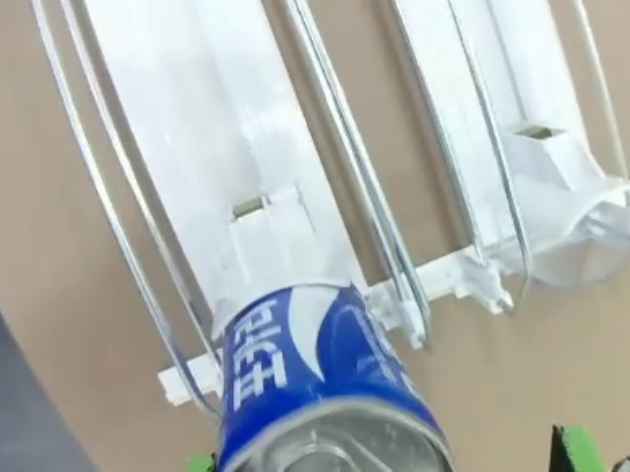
(1) Estimate the real-world distance between the point at (580, 128) and the point at (361, 224). Measure in mm.
Solution: 109 mm
(2) Tell me the distance between the camera and the point at (361, 224). Measure in mm.
Solution: 247 mm
(3) What distance separates the point at (237, 247) from the camera? Measure in mm.
Solution: 228 mm
